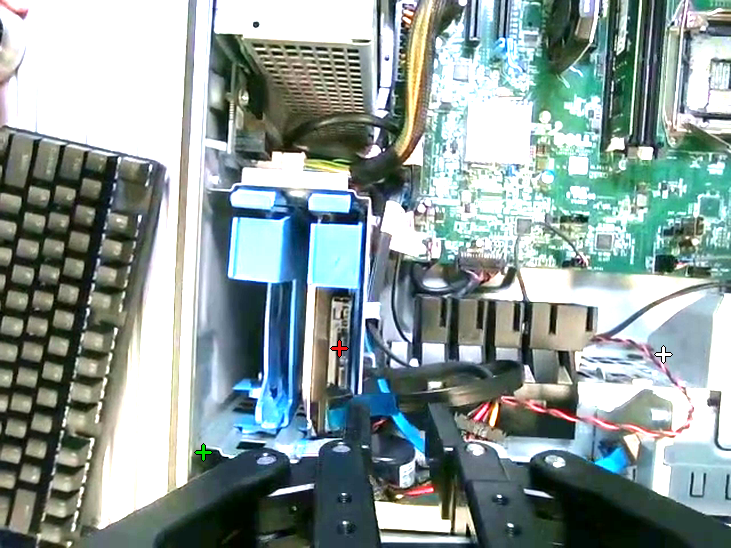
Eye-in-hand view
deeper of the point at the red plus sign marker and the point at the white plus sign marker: point at the white plus sign marker
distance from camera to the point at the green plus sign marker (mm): 192
